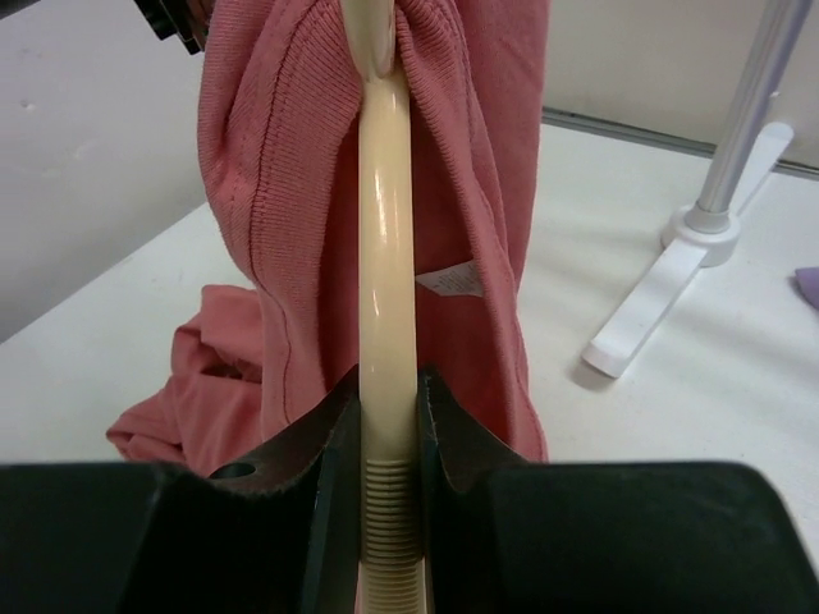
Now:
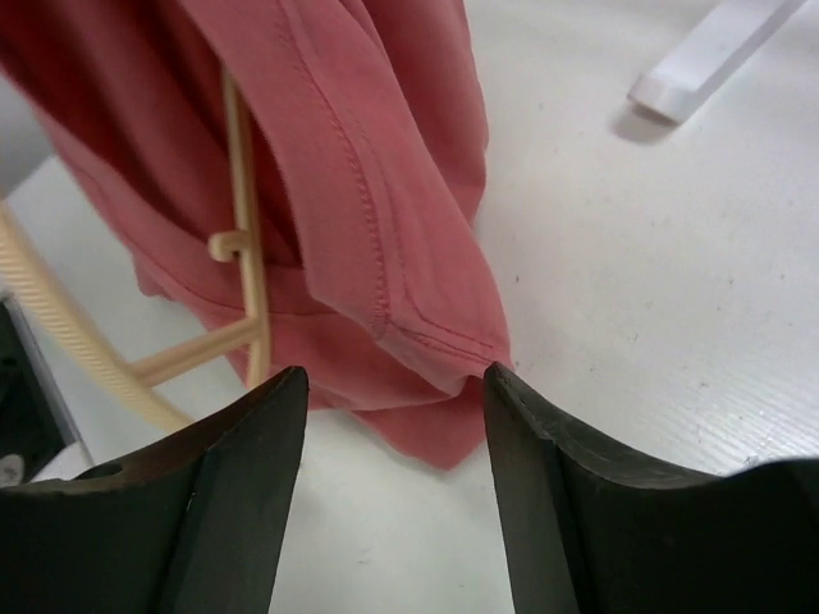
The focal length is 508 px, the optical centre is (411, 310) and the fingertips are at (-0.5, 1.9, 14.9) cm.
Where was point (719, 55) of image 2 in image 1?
[640, 331]
